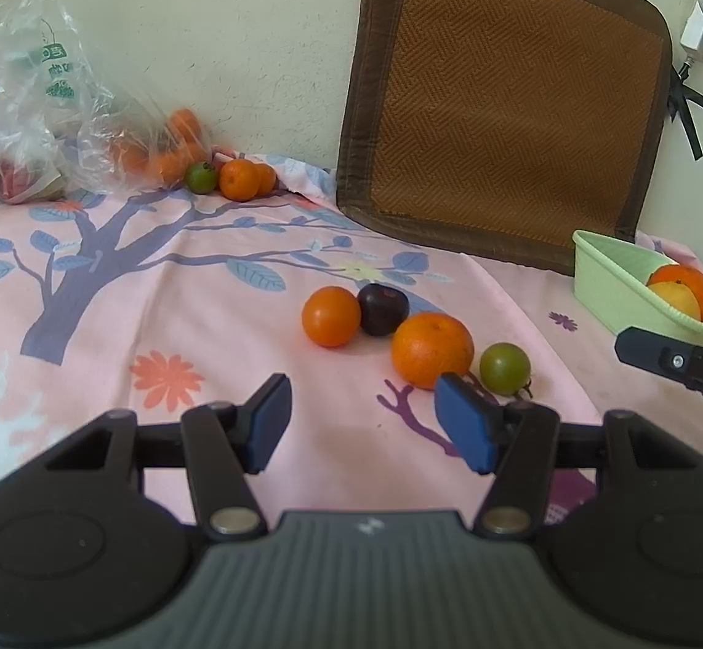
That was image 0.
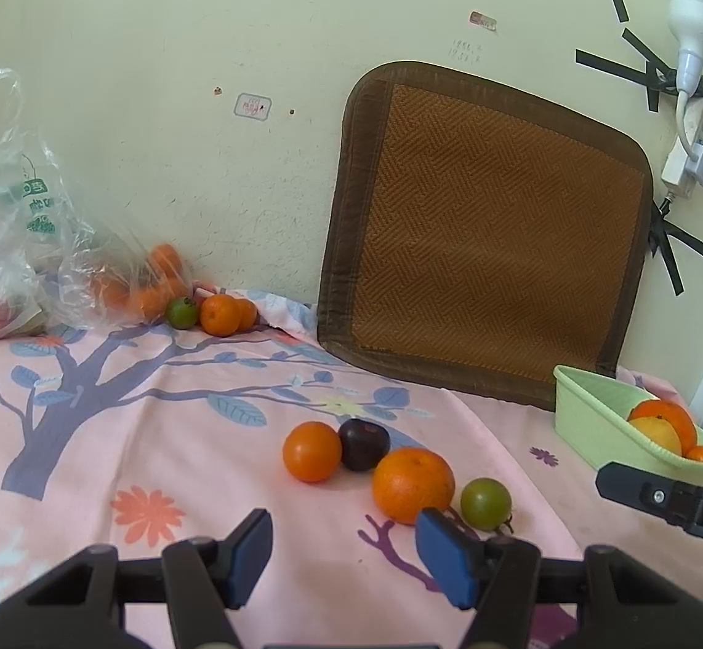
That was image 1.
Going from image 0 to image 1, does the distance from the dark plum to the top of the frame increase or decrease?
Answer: increase
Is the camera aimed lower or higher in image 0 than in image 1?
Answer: lower
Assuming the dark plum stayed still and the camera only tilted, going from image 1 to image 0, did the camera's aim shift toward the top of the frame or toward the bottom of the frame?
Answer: toward the bottom of the frame
